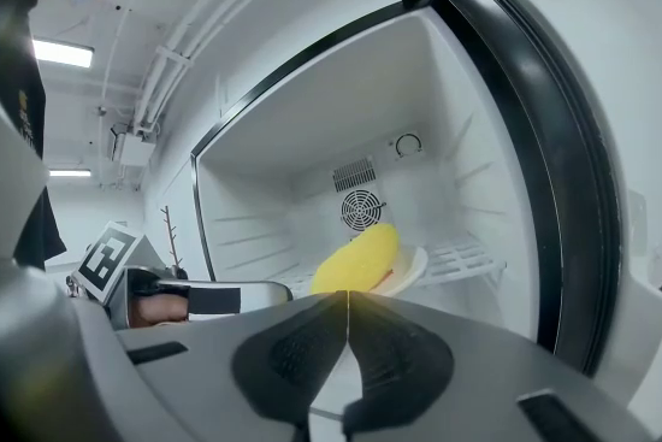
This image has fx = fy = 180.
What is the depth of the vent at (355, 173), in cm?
36.9
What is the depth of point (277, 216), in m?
0.379
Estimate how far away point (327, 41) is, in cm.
14.4
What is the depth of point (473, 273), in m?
0.140
